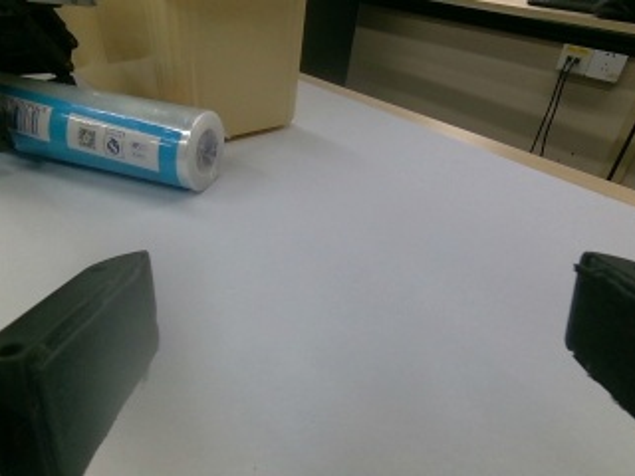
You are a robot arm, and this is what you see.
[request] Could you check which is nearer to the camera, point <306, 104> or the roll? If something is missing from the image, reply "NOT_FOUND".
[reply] Looking at point <306, 104> and the roll, what sits nearer the lens is the roll.
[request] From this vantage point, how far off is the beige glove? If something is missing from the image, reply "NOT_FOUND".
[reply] NOT_FOUND
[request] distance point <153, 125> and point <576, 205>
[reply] The direct distance between point <153, 125> and point <576, 205> works out to 334 mm.
